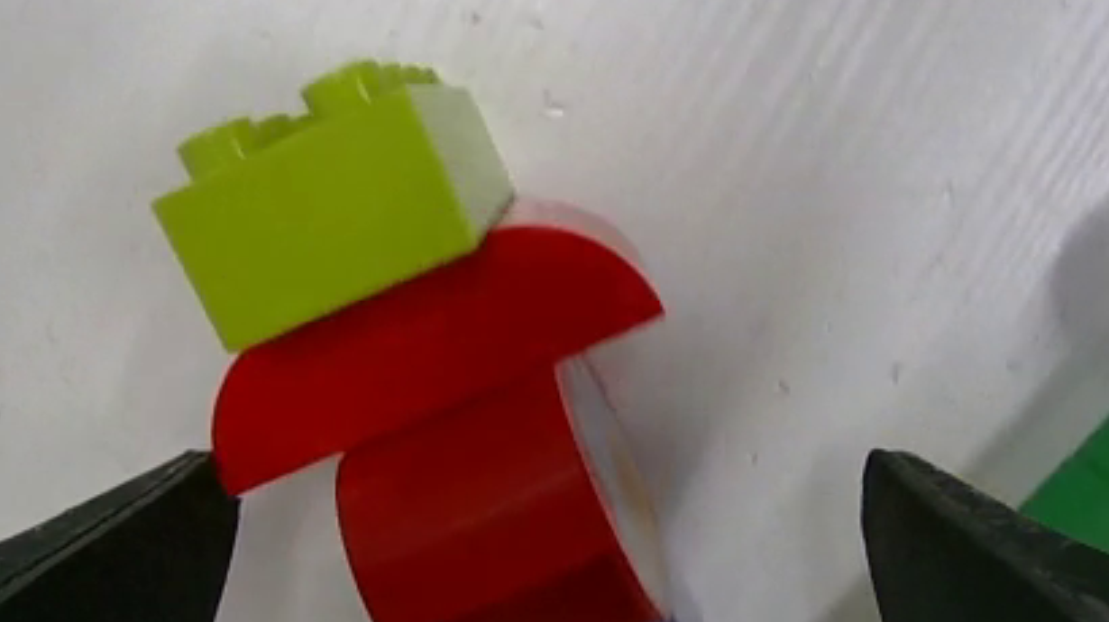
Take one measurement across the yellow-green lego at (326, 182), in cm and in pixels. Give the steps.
Actual span ≈ 2.1 cm
Edges: (297, 118), (377, 292)
Span in the image = sqrt((377 - 297)^2 + (292 - 118)^2) = 192 px
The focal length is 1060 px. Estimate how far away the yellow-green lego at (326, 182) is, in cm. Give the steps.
Depth = focal length * actual span / span in the image = 1060 * 2.1 / 192 = 11.6 cm
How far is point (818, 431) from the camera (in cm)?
18.8
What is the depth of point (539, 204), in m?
0.16
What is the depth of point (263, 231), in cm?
11.6
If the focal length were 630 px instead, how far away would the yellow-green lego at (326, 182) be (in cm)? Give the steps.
Depth = focal length * actual span / span in the image = 630 * 2.1 / 192 = 6.9 cm
